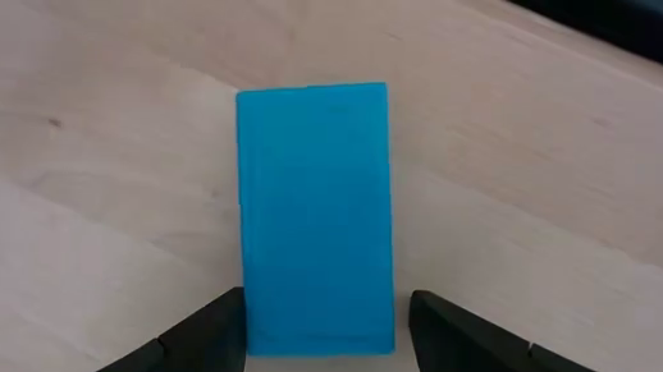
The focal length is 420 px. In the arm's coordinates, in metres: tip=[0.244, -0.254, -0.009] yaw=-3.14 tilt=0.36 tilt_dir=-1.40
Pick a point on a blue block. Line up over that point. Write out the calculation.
Blue block: pixel (315, 216)
Where the gripper would land: (328, 306)
Gap right in the picture ~ -0.004 m
Gap up in the picture ~ 0.023 m
Picture right, in the arm's axes = (cos(yaw), sin(yaw)) = (cos(-3.14), sin(-3.14)) = (-1.000, -0.002)
Picture up, in the arm's axes = (-sin(yaw), cos(yaw)) = (0.002, -1.000)
Move = gap right * picture right + gap up * picture up = -0.004 * (-1.000, -0.002) + 0.023 * (0.002, -1.000) = (0.004, -0.023) m
Target = tip + move = (0.244, -0.254) + (0.004, -0.023) = (0.248, -0.277) m
Length of the move = sqrt(0.004**2 + (-0.023)**2) = 0.023 m
Lined up already (within 0.02 m)? 0.023 >= 0.02, so no
